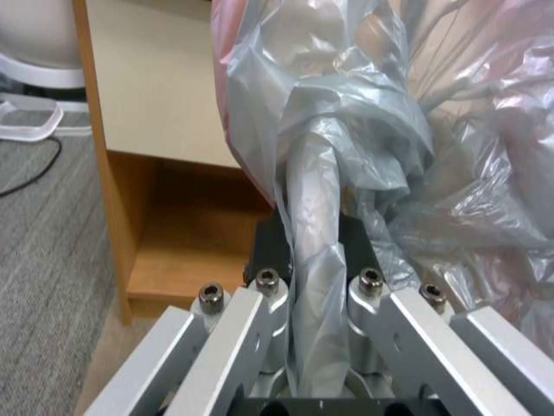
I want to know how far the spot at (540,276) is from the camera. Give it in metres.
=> 0.134 metres
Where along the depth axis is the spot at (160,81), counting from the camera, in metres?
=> 0.310 metres
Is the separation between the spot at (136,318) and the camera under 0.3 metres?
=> No
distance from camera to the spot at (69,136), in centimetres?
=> 80.4 centimetres
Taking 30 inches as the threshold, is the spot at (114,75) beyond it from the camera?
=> No
